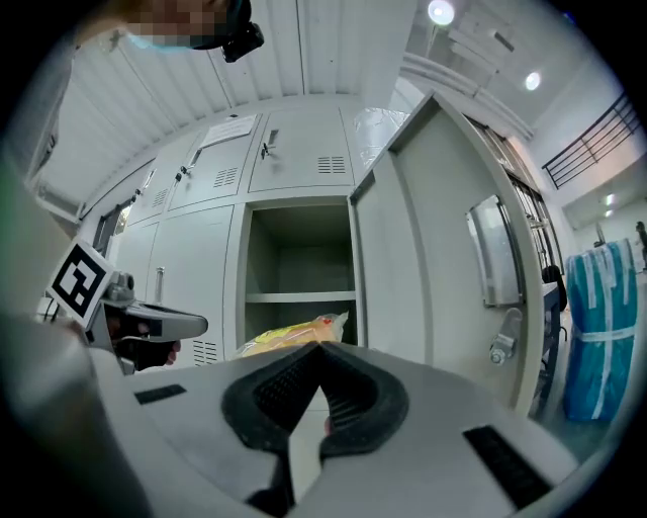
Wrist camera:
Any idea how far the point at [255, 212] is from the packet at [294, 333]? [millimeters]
348 mm

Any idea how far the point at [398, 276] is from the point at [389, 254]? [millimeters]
37 mm

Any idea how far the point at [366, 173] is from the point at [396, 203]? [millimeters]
108 mm

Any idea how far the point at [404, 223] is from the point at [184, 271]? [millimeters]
447 mm

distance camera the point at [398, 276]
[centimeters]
18.3 cm

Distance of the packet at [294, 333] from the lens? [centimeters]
12.3 cm

